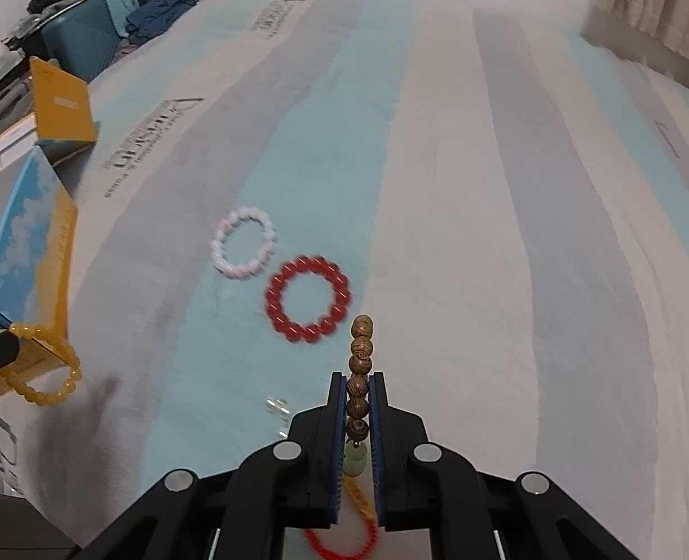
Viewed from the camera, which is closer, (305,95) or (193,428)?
(193,428)

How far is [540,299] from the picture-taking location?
0.277 meters

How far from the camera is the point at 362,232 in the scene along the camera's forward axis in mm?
320

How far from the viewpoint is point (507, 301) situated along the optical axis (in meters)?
0.276

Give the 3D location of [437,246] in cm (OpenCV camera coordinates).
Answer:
(8.4, -3.1, 31.0)

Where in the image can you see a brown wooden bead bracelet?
[360, 378]

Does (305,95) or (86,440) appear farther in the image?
(305,95)

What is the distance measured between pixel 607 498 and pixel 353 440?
0.250 m

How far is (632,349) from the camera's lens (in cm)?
24.5

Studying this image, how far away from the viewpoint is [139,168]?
0.398m

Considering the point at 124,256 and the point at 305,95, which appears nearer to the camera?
the point at 124,256

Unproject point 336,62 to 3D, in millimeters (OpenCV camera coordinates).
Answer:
(-19, -408, 560)

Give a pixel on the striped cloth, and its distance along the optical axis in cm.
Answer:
[520, 270], 29.4 cm

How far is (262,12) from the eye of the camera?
74.4cm

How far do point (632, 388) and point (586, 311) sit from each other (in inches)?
3.51

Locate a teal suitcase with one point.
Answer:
[80,45]

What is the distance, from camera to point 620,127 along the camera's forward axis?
1.588 ft

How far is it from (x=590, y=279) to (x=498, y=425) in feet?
0.614

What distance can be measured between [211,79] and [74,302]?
1.587ft

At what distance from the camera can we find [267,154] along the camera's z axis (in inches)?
15.53
